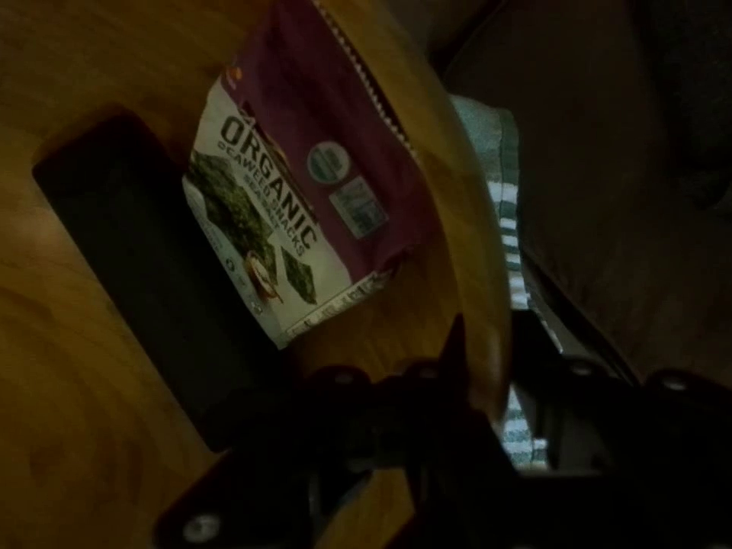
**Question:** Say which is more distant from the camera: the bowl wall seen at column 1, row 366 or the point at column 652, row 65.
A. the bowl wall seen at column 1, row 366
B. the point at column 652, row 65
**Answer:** B

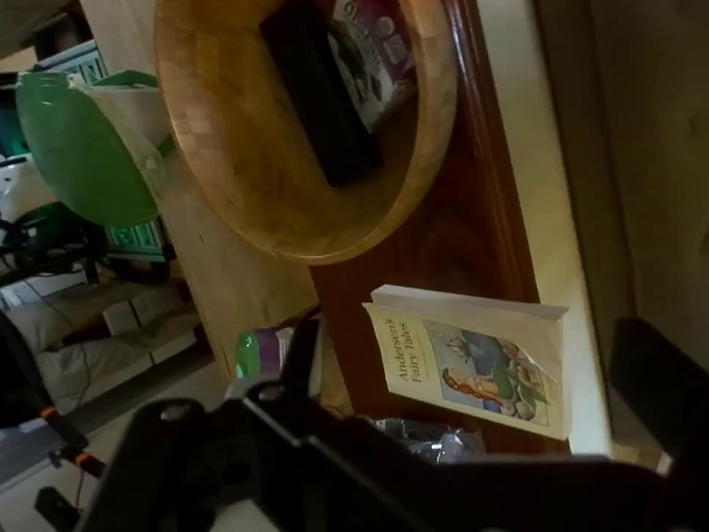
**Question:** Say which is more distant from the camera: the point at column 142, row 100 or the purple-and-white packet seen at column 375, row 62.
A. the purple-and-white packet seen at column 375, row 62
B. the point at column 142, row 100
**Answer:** B

